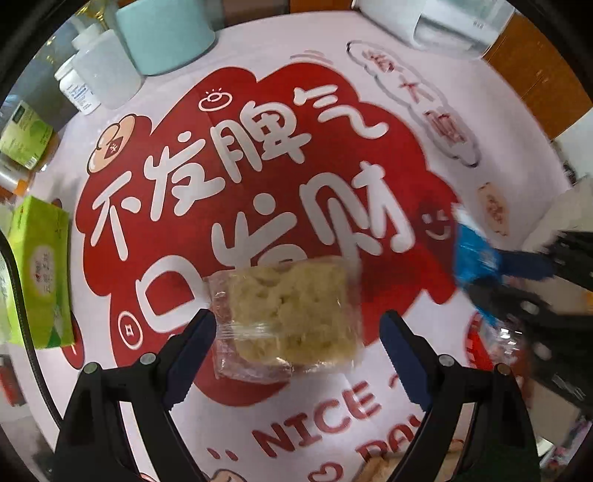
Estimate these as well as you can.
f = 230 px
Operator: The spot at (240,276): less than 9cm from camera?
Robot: No
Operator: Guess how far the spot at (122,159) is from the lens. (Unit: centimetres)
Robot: 15.9cm
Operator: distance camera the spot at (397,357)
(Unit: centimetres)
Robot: 8.6cm
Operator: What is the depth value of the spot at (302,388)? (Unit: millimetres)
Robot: 131mm
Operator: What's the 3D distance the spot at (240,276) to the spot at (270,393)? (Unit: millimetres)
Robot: 82mm
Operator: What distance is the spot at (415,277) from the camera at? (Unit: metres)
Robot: 0.146m
